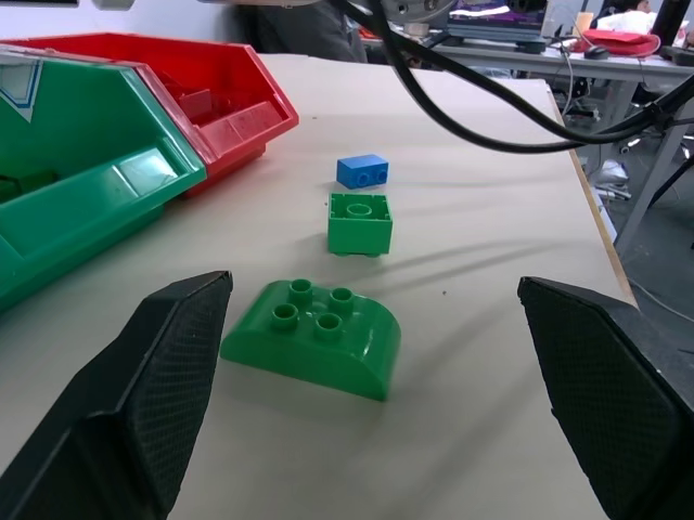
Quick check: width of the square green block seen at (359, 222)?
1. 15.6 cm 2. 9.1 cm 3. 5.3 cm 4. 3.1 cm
4.

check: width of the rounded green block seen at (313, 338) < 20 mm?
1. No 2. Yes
1.

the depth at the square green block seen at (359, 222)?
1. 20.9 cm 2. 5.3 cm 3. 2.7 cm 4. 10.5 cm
1.

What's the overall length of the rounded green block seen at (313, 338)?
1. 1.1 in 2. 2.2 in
2.

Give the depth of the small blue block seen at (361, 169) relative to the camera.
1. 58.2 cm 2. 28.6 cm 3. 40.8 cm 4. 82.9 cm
2.

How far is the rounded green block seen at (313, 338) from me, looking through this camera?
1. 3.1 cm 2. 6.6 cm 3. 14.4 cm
3.

